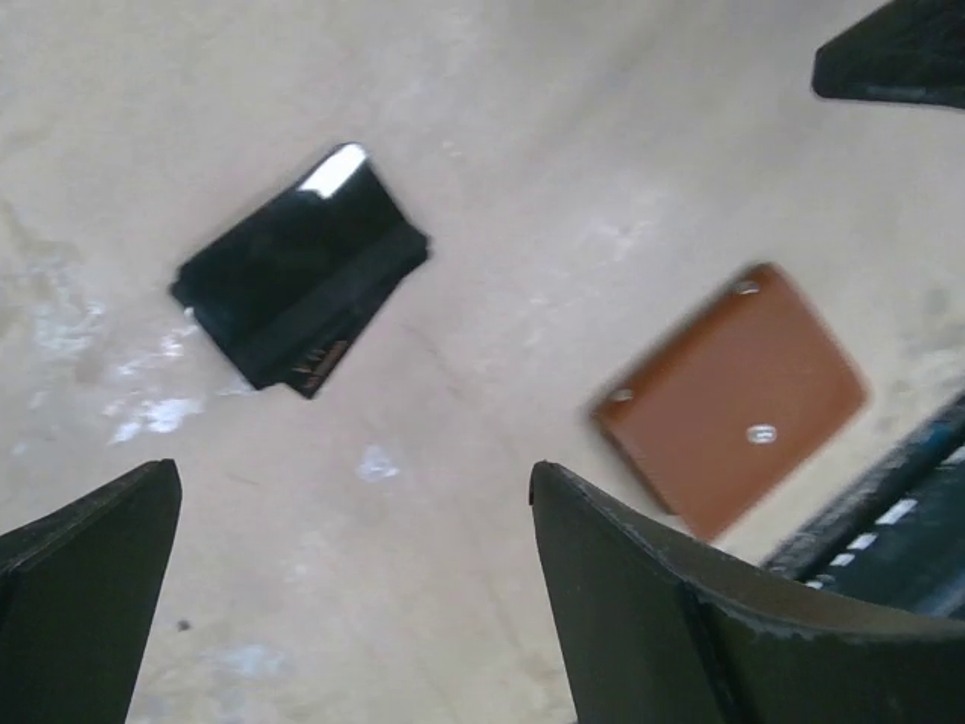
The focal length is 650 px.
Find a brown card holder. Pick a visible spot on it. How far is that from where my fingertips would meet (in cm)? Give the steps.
Where the fingertips would meet: at (352, 474), depth ≈ 14.8 cm
Brown card holder: at (738, 398), depth ≈ 28.4 cm
Forward = object depth − fingertip depth = 28.4 − 14.8 = 13.6 cm
Right of the fingertips ≈ 16.3 cm
Down from the fingertips ≈ -1.0 cm
Total distance = √(forward² + right² + down²) = √(13.6² + 16.3² + (-1.0)²) = 21.3 cm
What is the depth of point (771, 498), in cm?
32.3
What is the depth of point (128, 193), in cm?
24.8
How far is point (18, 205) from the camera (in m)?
0.243
